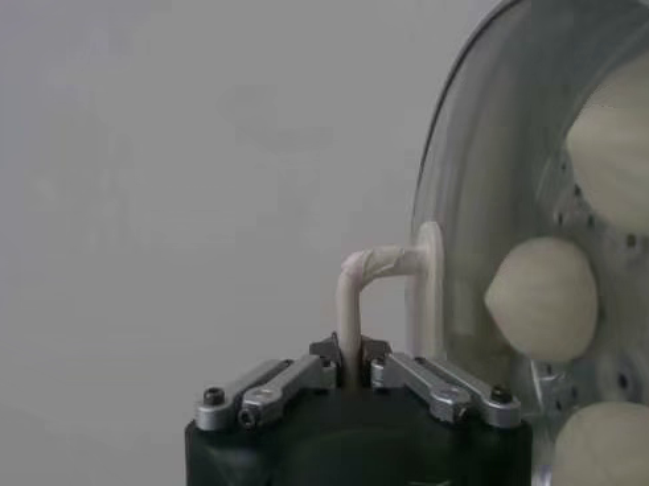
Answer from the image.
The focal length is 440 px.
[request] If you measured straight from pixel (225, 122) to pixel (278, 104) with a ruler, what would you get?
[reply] 5.8cm
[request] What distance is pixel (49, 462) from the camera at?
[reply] 45.3cm
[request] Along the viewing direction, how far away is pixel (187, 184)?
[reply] 45.2cm
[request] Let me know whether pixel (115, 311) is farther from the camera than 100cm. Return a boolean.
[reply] false
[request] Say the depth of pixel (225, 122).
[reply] 45.2cm
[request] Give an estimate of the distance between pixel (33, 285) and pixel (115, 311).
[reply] 8.5cm
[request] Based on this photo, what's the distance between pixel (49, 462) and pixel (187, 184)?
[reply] 32.9cm
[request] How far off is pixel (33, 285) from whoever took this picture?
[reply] 44.2cm
